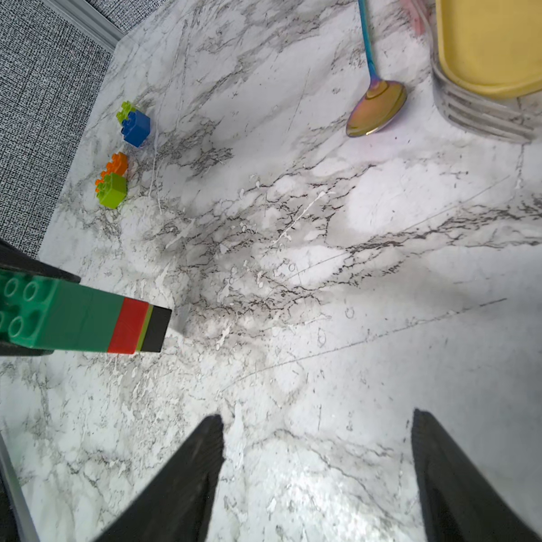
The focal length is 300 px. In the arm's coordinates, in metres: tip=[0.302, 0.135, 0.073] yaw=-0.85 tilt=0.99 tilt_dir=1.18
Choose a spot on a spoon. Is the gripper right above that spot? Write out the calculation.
Spoon: at (384, 98)
Where the gripper would land: (392, 421)
Offset right in the picture ≈ 0.017 m (as if seen from straight overhead; perspective puts the point's pixel left of the landing spot)
Offset up in the picture ≈ 0.163 m
Picture right, in the arm's axes = (cos(yaw), sin(yaw)) = (cos(-0.85), sin(-0.85)) = (0.660, -0.751)
Picture up, in the arm's axes = (-sin(yaw), cos(yaw)) = (0.751, 0.660)
Move = offset right × picture right + offset up × picture up = 0.017 × (0.660, -0.751) + 0.163 × (0.751, 0.660) = (0.134, 0.095) m
New position = tip + move = (0.302, 0.135) + (0.134, 0.095) = (0.436, 0.230) m
Length of the move = √(0.134² + 0.095²) = 0.164 m
Lined up (within 0.02 m)? 0.164 ≥ 0.02, so no
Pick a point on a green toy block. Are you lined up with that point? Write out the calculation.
Green toy block: at (43, 313)
Where the gripper would land: (392, 421)
Offset right in the picture ≈ -0.144 m
Offset up in the picture ≈ 0.047 m
Picture right, in the arm's axes = (cos(yaw), sin(yaw)) = (cos(-0.85), sin(-0.85)) = (0.660, -0.751)
Picture up, in the arm's axes = (-sin(yaw), cos(yaw)) = (0.751, 0.660)
Move = offset right × picture right + offset up × picture up = -0.144 × (0.660, -0.751) + 0.047 × (0.751, 0.660) = (-0.060, 0.139) m
New position = tip + move = (0.302, 0.135) + (-0.060, 0.139) = (0.242, 0.274) m
Length of the move = √((-0.060)² + 0.139²) = 0.151 m
Lined up (within 0.02 m)? 0.151 ≥ 0.02, so no
